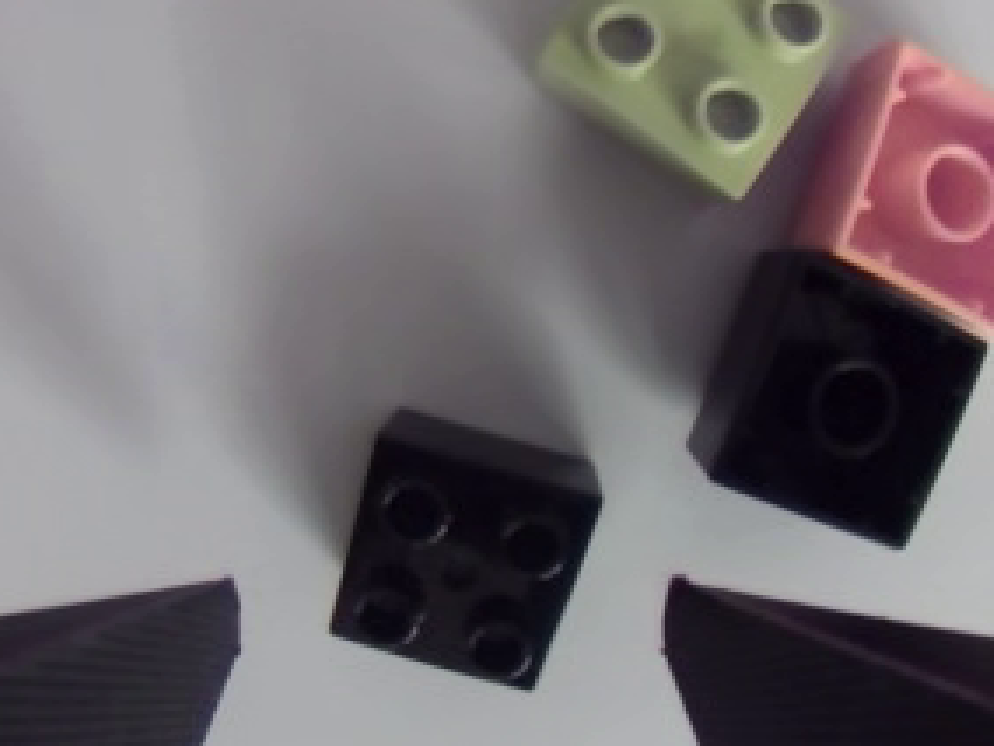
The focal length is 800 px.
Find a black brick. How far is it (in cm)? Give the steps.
Position in the image: (467, 551)
Edge pixels: (355, 518), (576, 584)
Size in the image = √((576 − 355)² + (584 − 518)²) = 231 px
Real size ≈ 3.2 cm
Depth = focal length × real size ÷ size in the image = 800 × 3.2 ÷ 231 = 11.1 cm
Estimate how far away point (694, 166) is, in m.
0.095
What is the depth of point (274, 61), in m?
0.115
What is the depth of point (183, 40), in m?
0.116
